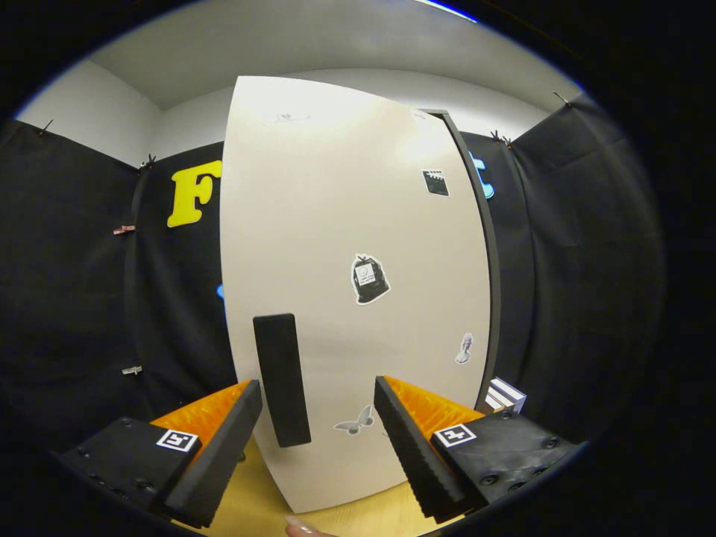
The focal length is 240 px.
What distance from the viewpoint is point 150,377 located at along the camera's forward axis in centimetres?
59.0

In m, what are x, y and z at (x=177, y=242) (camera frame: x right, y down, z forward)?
(-0.652, -0.122, 0.717)

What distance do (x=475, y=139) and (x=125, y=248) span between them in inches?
63.09

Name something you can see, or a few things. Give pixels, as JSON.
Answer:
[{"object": "black vertical handle", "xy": [281, 378]}, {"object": "white shoe cabinet door", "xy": [347, 246]}]

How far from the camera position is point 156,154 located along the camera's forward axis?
741 millimetres

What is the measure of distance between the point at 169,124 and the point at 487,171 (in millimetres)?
1543

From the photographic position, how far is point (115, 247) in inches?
23.69

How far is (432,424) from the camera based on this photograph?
0.084m

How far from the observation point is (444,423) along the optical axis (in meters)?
0.082

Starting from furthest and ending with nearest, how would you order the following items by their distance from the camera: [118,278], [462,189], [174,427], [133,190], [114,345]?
1. [133,190]
2. [118,278]
3. [114,345]
4. [462,189]
5. [174,427]

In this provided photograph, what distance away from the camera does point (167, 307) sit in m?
0.675

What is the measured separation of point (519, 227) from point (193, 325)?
1333mm

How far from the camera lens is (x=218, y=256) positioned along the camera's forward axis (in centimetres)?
73.1

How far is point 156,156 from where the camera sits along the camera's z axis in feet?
2.428

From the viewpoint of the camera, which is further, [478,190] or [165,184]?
[165,184]

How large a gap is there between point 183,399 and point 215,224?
795 millimetres

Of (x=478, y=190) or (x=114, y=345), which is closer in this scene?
(x=478, y=190)

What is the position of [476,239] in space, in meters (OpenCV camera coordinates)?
(0.165, -0.047, 0.306)
